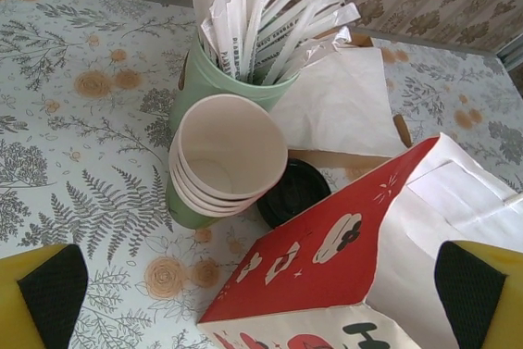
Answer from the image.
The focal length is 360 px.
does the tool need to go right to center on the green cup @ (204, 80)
no

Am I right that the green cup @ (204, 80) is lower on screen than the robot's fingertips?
no

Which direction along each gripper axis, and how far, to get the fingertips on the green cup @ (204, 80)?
4.7 centimetres to the left / 3.2 centimetres down / 24.3 centimetres forward

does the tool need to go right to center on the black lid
yes

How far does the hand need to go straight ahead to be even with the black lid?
about 29.8 centimetres

